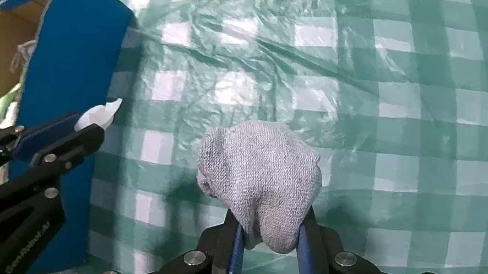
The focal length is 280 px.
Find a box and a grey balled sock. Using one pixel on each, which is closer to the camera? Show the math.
Box: pixel (77, 21), depth: about 20.9 cm
Grey balled sock: pixel (255, 166), depth: about 10.7 cm
Comparison: 10.7 < 20.9
Answer: grey balled sock
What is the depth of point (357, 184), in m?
0.206
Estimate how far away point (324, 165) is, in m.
0.214
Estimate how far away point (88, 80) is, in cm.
24.2
